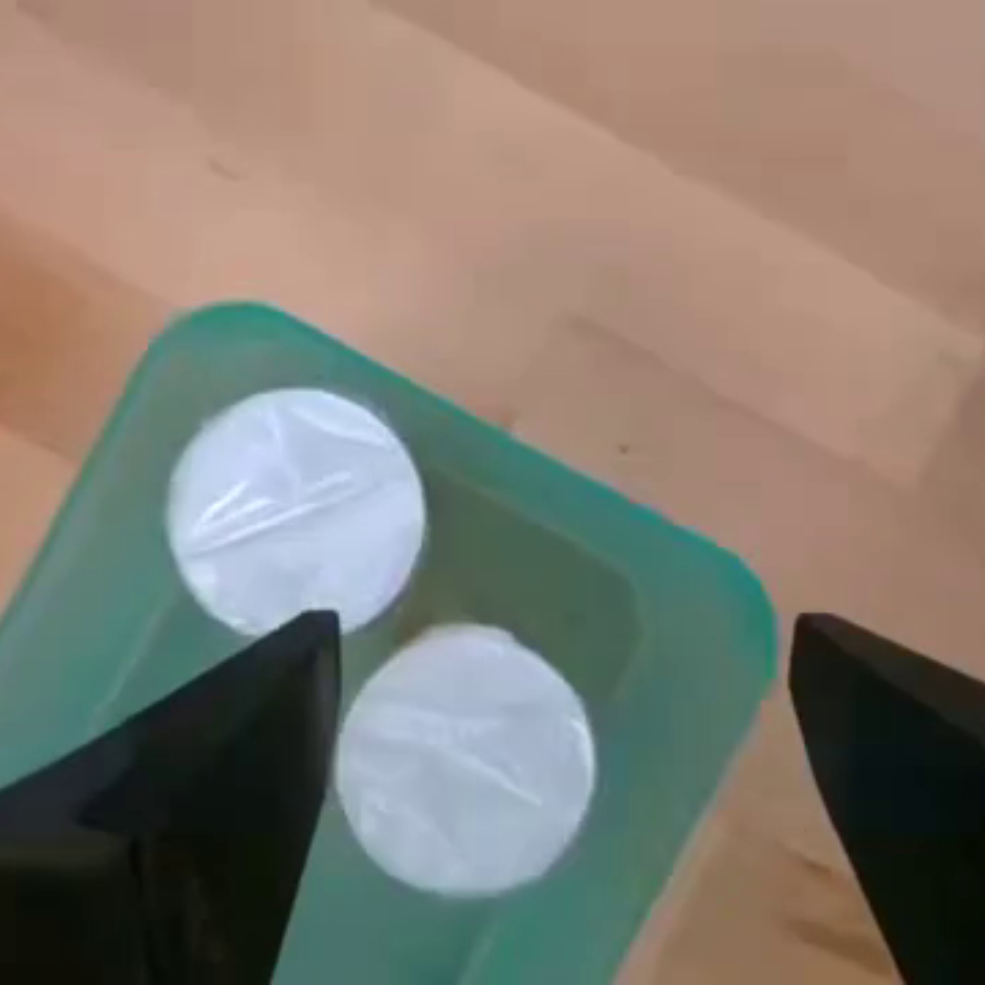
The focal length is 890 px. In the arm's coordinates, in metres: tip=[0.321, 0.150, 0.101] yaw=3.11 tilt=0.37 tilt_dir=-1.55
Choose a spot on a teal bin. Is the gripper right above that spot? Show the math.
Teal bin: at (556, 562)
Spot straight below the gripper: (546, 566)
Offset right in the image ≈ 0.002 m
Offset up in the image ≈ 0.001 m
Image right, in the arm's axes = (cos(yaw), sin(yaw)) = (cos(3.11), sin(3.11)) = (-1.000, 0.032)
Image up, in the arm's axes = (-sin(yaw), cos(yaw)) = (-0.032, -1.000)
Move = offset right · image right + offset up · image up = 0.002 · (-1.000, 0.032) + 0.001 · (-0.032, -1.000) = (-0.002, -0.001) m
Goal = tip + move = (0.321, 0.150) + (-0.002, -0.001) = (0.319, 0.149) m
Length of the move = √((-0.002)² + (-0.001)²) = 0.002 m
Lined up (within 0.02 m)? 0.002 < 0.02, so yes
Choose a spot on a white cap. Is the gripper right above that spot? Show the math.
White cap: at (463, 756)
Spot straight below the gripper: (546, 566)
Offset right in the image ≈ -0.017 m
Offset up in the image ≈ -0.028 m
Image right, in the arm's axes = (cos(yaw), sin(yaw)) = (cos(3.11), sin(3.11)) = (-1.000, 0.032)
Image up, in the arm's axes = (-sin(yaw), cos(yaw)) = (-0.032, -1.000)
Move = offset right · image right + offset up · image up = -0.017 · (-1.000, 0.032) + (-0.028) · (-0.032, -1.000) = (0.018, 0.027) m
Goal = tip + move = (0.321, 0.150) + (0.018, 0.027) = (0.339, 0.177) m
Length of the move = √(0.018² + 0.027²) = 0.032 m
Lined up (within 0.02 m)? 0.032 ≥ 0.02, so no
